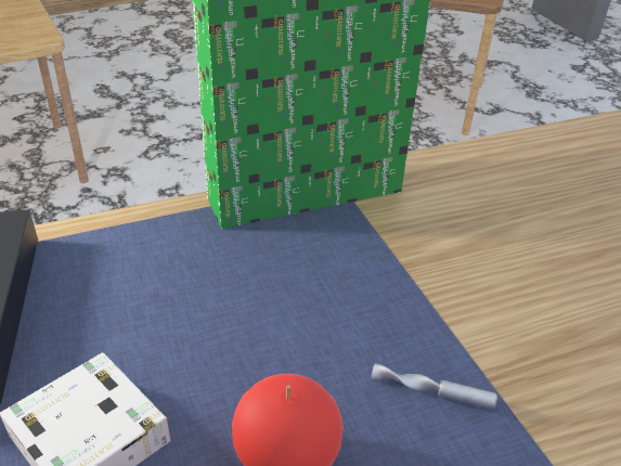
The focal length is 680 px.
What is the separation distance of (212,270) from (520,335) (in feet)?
0.87

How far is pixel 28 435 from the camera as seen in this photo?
0.43 metres

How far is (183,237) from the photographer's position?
639mm

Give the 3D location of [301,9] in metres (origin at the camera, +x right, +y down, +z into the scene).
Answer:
(-0.007, -0.177, 0.548)

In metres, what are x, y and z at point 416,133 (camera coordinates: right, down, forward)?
(0.376, -0.351, 2.462)

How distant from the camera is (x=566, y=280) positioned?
0.61m

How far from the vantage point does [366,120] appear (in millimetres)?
638

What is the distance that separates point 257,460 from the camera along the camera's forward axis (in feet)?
1.34

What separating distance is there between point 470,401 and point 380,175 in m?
0.27

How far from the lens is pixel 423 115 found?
2.57 m

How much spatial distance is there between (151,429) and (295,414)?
103 millimetres

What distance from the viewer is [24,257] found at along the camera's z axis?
576 millimetres

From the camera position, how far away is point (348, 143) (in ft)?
2.12

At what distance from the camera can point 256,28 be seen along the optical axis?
1.784 feet

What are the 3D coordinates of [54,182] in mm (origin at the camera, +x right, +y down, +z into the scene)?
(-814, -160, 2152)
